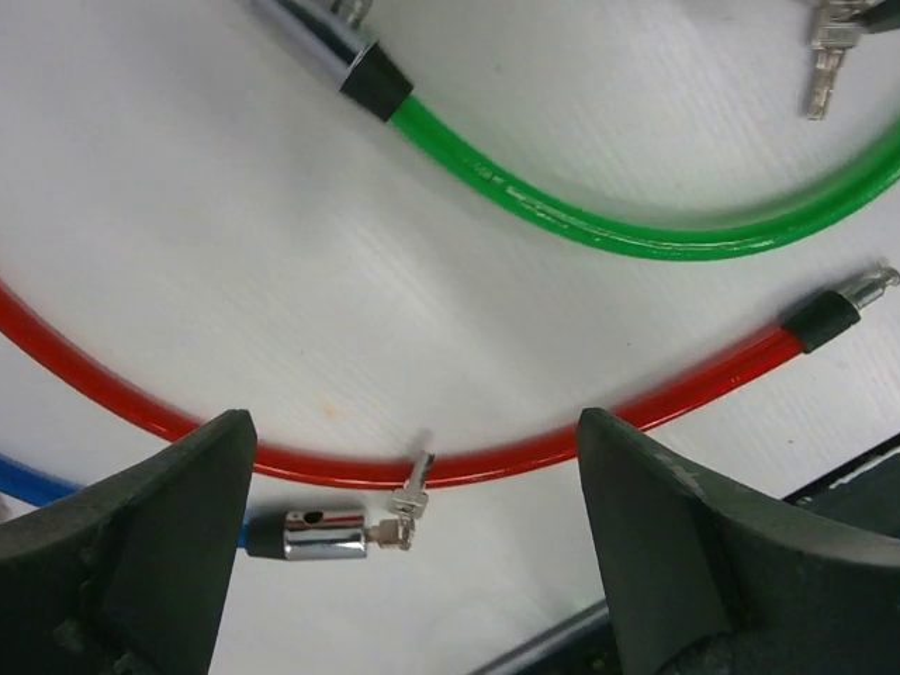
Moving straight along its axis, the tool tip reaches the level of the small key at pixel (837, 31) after 0.140 m.
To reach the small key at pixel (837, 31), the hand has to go right.
